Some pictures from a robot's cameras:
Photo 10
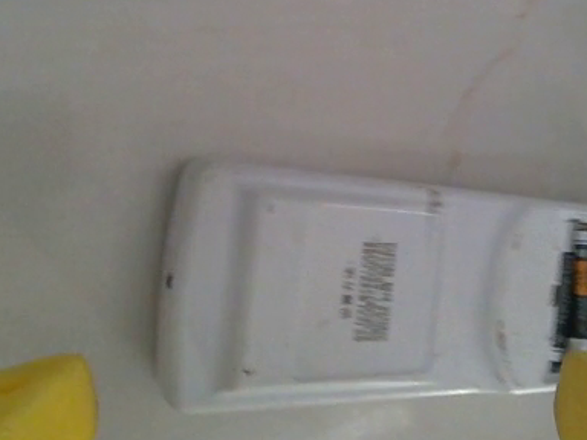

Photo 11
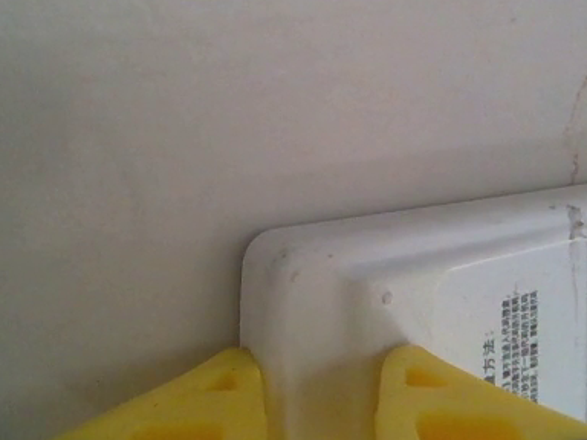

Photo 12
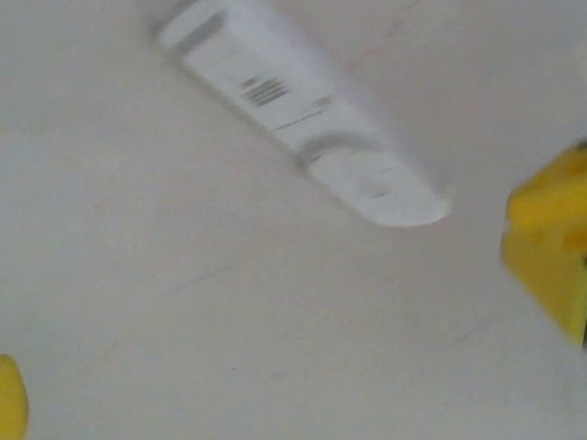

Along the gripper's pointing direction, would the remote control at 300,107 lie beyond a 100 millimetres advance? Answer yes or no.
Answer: yes
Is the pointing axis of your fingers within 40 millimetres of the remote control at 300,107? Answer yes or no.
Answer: yes
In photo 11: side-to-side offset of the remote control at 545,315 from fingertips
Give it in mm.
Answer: right: 39 millimetres
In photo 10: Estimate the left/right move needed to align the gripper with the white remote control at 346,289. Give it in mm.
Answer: right: 5 millimetres
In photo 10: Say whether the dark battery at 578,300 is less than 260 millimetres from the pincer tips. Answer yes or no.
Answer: yes
